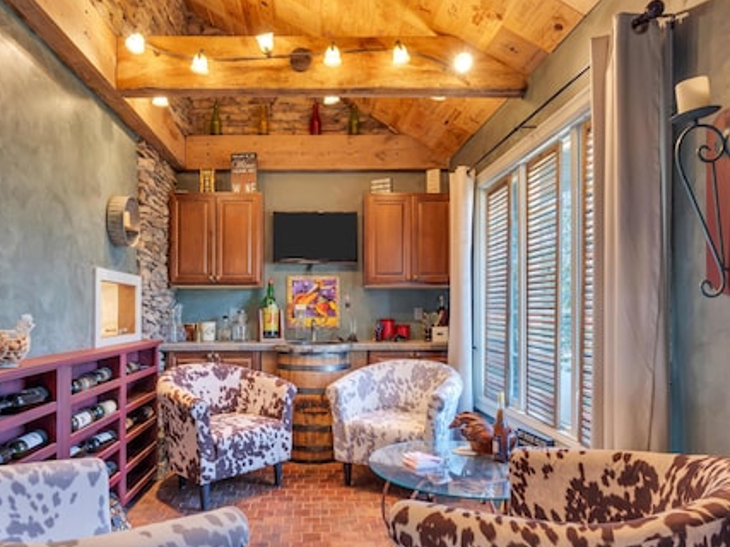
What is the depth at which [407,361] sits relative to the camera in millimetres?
3945

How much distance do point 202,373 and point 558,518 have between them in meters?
2.67

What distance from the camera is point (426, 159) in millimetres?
4880

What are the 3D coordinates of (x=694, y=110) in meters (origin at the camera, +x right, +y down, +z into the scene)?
(0.98, -0.48, 1.60)

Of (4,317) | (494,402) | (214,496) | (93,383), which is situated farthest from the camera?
(494,402)

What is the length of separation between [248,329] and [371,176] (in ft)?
6.56

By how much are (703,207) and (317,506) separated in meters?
2.56

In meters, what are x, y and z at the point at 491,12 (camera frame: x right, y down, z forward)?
(0.68, -1.43, 2.85)

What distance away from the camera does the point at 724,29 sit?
5.69 ft

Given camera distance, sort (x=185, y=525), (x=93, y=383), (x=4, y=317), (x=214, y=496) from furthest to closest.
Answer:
(x=214, y=496), (x=93, y=383), (x=4, y=317), (x=185, y=525)

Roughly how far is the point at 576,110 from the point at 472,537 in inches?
86.7

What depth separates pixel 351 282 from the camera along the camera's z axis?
490cm

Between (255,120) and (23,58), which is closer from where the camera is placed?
(23,58)

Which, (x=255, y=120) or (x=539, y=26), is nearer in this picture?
(x=539, y=26)

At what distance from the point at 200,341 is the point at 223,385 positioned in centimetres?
103

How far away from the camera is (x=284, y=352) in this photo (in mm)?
3971

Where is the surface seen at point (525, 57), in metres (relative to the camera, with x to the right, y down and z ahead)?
(0.91, -1.24, 2.99)

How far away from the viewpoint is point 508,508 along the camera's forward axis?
175 centimetres

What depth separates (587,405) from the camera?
2.50 m

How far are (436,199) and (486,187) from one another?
74 centimetres

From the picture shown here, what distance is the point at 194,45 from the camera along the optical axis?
9.91 ft

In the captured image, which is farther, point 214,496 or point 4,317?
point 214,496

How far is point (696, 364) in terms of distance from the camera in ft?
5.81
